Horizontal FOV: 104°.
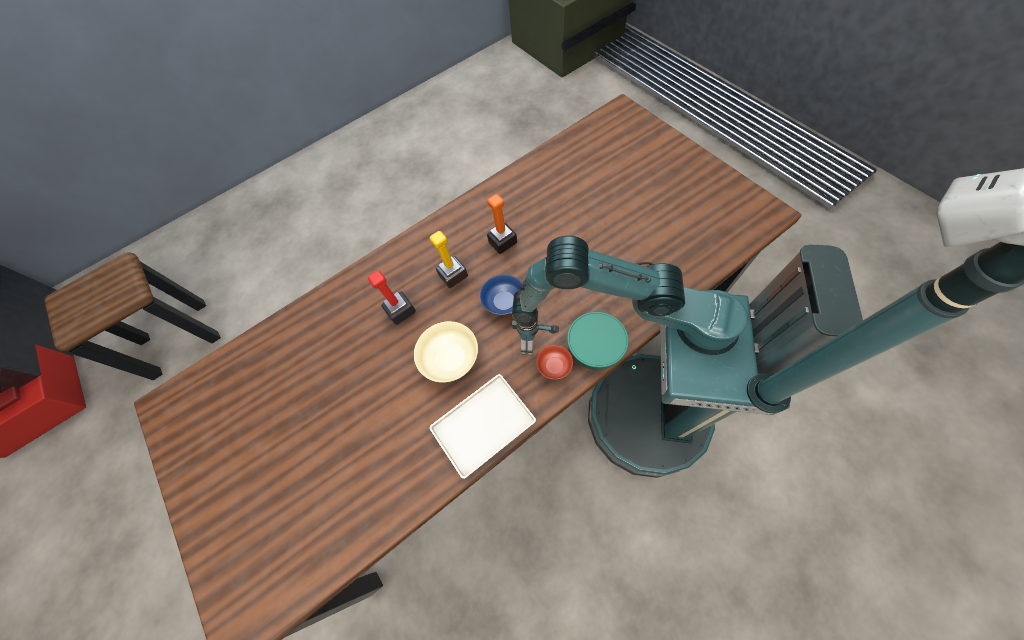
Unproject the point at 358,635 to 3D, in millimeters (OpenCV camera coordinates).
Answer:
(-653, 1341, 1711)

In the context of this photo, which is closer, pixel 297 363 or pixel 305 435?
pixel 305 435

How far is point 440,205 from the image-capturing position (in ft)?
8.828

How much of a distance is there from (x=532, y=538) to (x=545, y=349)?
1054 millimetres

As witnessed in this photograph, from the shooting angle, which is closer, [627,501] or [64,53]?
[627,501]

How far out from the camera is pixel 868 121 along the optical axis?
2.415 metres

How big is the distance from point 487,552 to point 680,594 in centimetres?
82.7

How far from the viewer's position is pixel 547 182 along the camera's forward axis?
5.185 feet

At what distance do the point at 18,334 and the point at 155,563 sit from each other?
1.494 m

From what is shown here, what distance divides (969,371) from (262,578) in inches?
119.88

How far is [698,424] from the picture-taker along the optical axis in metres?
1.423

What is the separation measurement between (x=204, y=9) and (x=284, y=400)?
92.42 inches

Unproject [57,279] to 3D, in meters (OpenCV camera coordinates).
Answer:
(-3.011, -0.268, 2.667)

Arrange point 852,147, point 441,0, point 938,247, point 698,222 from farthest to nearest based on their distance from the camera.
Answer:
1. point 441,0
2. point 852,147
3. point 938,247
4. point 698,222

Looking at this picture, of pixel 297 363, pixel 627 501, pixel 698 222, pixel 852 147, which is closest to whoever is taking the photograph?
pixel 297 363

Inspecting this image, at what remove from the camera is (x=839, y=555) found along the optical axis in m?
1.684

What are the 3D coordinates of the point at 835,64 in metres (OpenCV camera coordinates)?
(1.914, -1.511, 2.382)

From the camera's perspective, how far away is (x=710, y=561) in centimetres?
171.4

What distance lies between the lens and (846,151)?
2587 mm

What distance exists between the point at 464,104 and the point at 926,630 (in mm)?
3804

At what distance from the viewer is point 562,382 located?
4.046ft

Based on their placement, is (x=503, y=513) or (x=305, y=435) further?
(x=503, y=513)

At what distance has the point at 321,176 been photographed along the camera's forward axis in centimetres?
290.5
